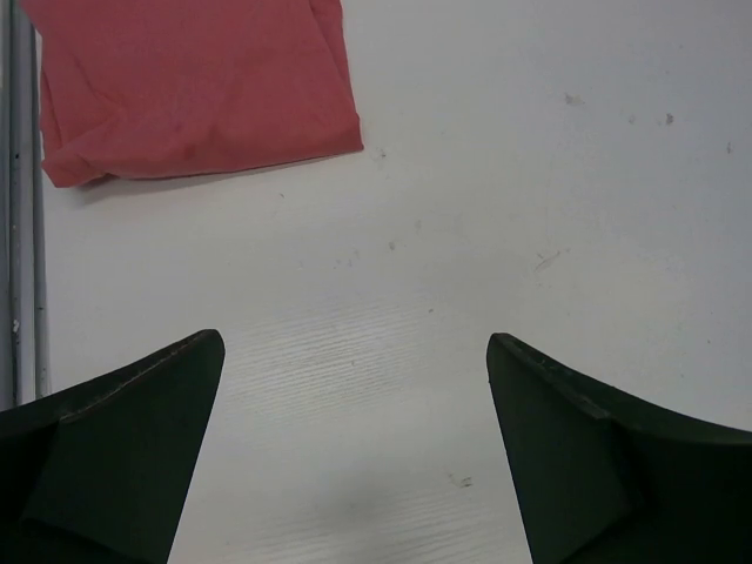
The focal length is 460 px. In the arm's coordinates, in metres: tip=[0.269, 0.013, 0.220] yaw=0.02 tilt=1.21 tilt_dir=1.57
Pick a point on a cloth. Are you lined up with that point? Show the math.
Cloth: at (158, 88)
Spot straight below the gripper: (348, 400)
Offset right in the image ≈ -0.164 m
Offset up in the image ≈ 0.250 m
Image right, in the arm's axes = (cos(yaw), sin(yaw)) = (cos(0.02), sin(0.02)) = (1.000, 0.020)
Image up, in the arm's axes = (-sin(yaw), cos(yaw)) = (-0.020, 1.000)
Move = offset right × image right + offset up × image up = -0.164 × (1.000, 0.020) + 0.250 × (-0.020, 1.000) = (-0.169, 0.247) m
Target = tip + move = (0.269, 0.013) + (-0.169, 0.247) = (0.100, 0.260) m
Distance to move = √((-0.169)² + 0.247²) = 0.299 m
Lined up (within 0.02 m)? 0.299 ≥ 0.02, so no
